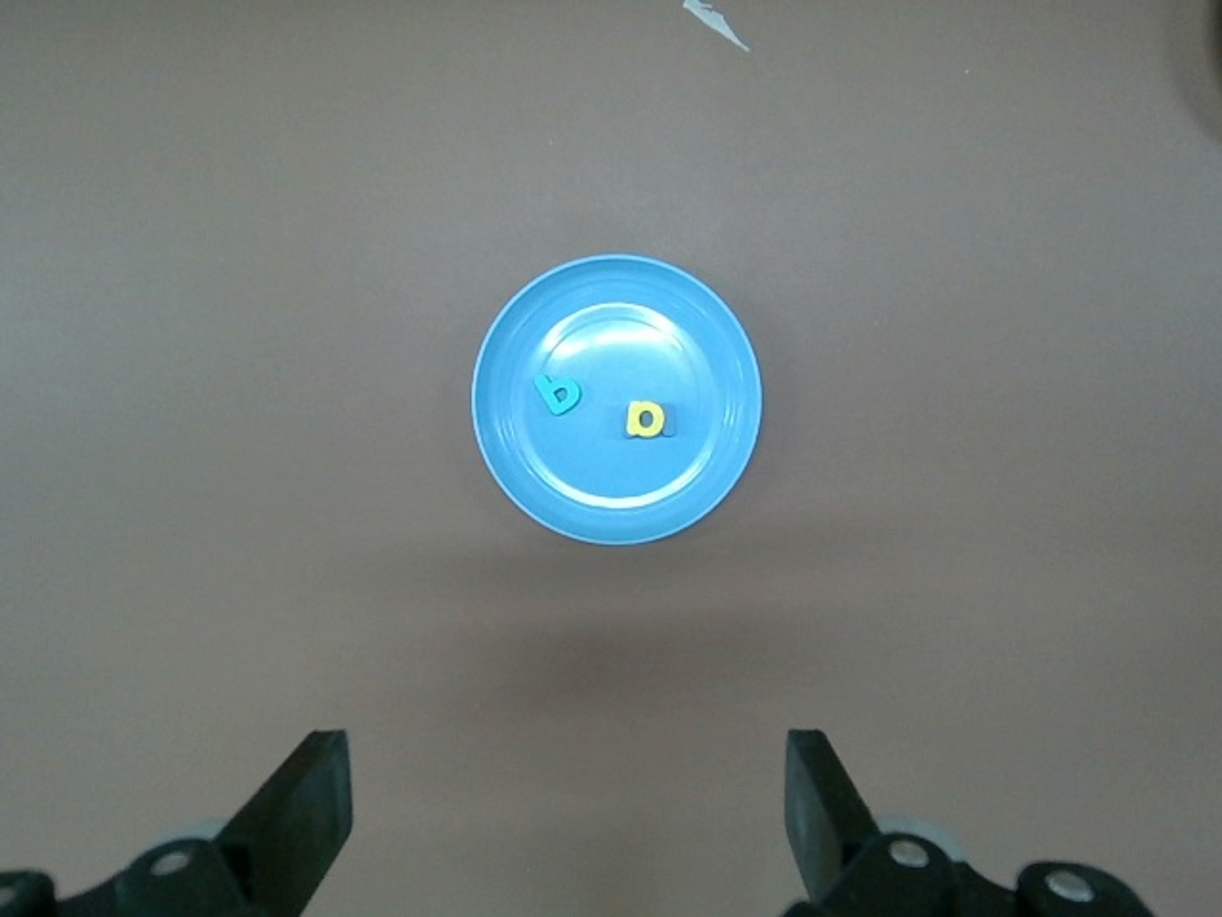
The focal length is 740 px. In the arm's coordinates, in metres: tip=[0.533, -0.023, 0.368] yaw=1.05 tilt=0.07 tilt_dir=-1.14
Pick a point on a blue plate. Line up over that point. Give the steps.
Blue plate: at (617, 400)
Going straight down, the gripper lands at: (624, 478)
Gap right in the picture: about -0.004 m
Gap up in the picture: about 0.055 m
Picture right, in the arm's axes = (cos(yaw), sin(yaw)) = (cos(1.05), sin(1.05)) = (0.498, 0.867)
Picture up, in the arm's axes = (-sin(yaw), cos(yaw)) = (-0.867, 0.498)
Move = gap right * picture right + gap up * picture up = -0.004 * (0.498, 0.867) + 0.055 * (-0.867, 0.498) = (-0.050, 0.024) m
Target = tip + move = (0.533, -0.023) + (-0.050, 0.024) = (0.483, 0.001) m
Distance to move = sqrt((-0.050)^2 + 0.024^2) = 0.055 m
Lined up already (within 0.02 m)? 0.055 >= 0.02, so no
